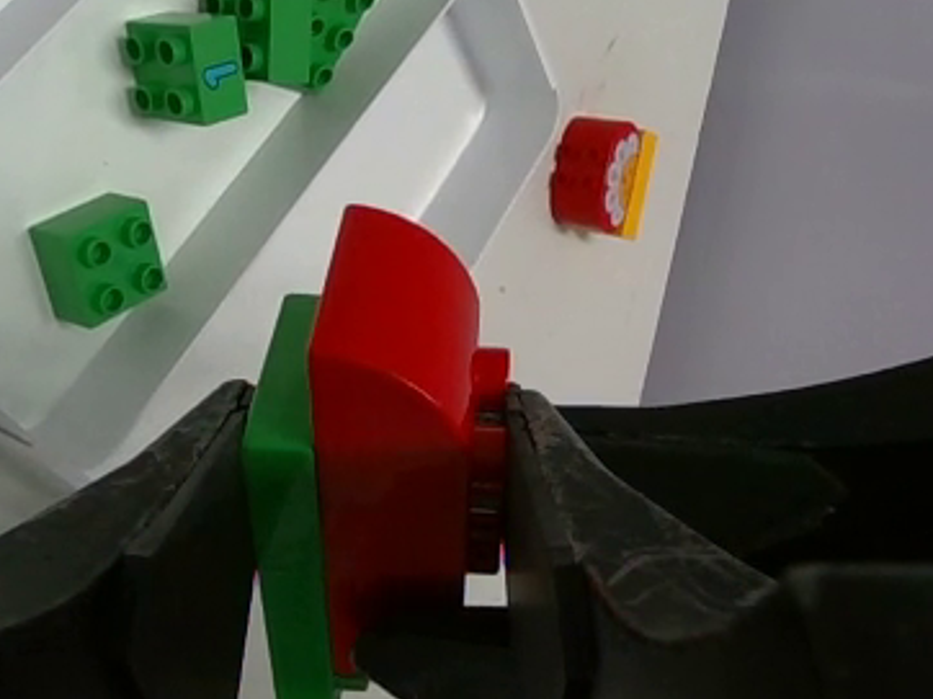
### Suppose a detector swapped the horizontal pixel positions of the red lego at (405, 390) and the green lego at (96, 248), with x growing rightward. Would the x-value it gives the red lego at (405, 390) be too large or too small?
too small

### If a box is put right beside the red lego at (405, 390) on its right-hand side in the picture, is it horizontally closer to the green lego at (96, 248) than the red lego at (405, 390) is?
no

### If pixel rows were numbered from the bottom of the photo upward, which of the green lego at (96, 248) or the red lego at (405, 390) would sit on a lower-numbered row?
the red lego

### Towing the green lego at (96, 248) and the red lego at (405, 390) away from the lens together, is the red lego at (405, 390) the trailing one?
yes

